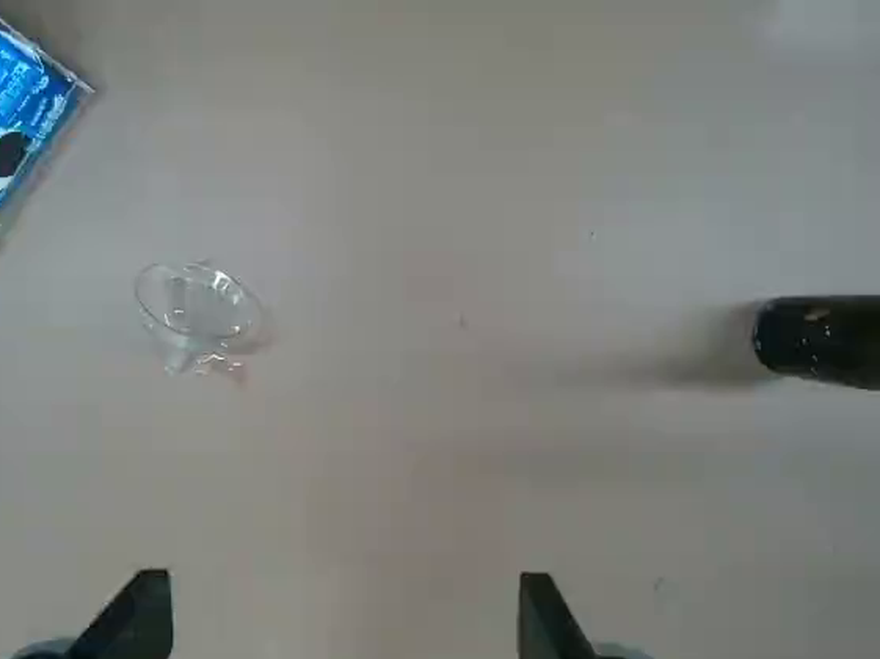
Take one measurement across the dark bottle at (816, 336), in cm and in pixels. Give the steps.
Physical size ≈ 8.1 cm
Endpoints: (816, 297), (816, 378)
Size in pixels = 378 − 297 = 81 px
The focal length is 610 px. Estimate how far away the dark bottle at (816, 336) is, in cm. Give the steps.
Distance = focal length × physical size / size in pixels = 610 × 8.1 / 81 = 61.0 cm
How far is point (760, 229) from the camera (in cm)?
63.3
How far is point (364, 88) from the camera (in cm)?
61.1
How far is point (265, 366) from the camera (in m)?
0.647
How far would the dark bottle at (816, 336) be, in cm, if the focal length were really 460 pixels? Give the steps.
Distance = focal length × physical size / size in pixels = 460 × 8.1 / 81 = 46.0 cm
